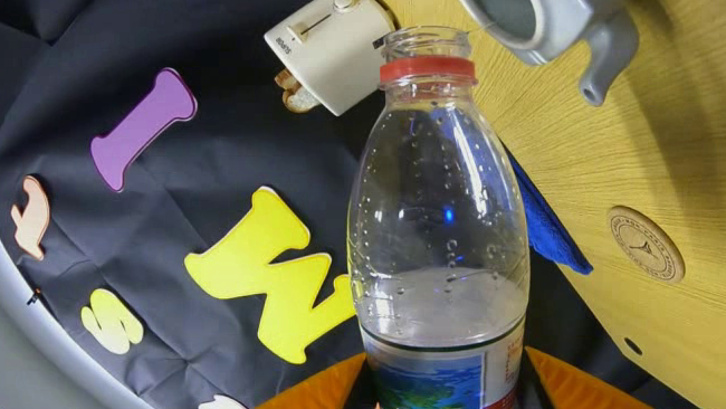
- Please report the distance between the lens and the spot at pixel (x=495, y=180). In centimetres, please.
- Around 9.1 cm.
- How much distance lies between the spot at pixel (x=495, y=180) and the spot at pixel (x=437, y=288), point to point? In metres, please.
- 0.037 m
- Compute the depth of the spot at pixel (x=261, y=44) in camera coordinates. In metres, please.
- Depth: 0.615 m.
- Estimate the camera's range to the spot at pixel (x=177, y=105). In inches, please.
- I'd estimate 24.5 in.
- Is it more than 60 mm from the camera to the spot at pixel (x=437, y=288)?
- yes
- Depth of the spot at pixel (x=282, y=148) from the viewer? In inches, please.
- The spot at pixel (x=282, y=148) sits about 24.3 in away.
